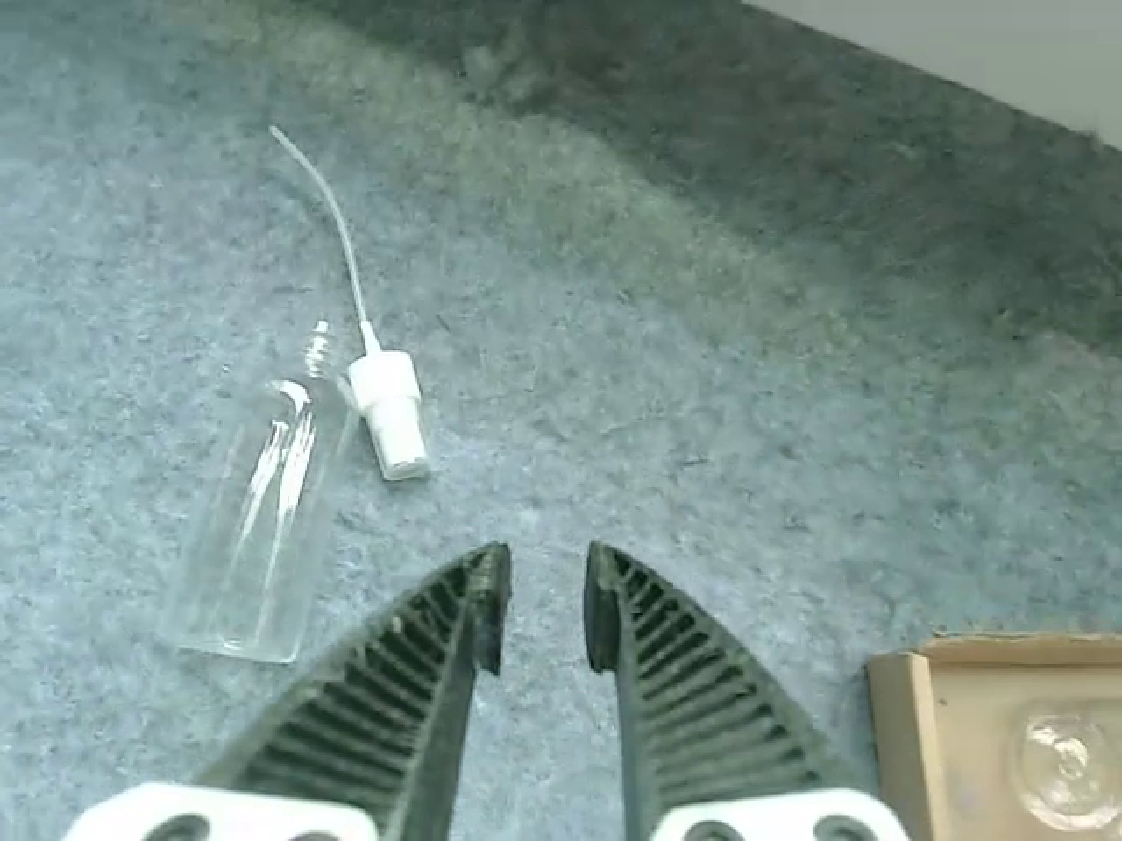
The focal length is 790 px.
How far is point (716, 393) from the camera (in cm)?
29.4
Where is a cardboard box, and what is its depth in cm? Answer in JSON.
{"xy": [1000, 727], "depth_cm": 25.4}
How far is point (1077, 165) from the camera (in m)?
0.33
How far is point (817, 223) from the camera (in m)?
0.32
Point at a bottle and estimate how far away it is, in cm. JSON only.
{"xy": [239, 600], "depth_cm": 26.7}
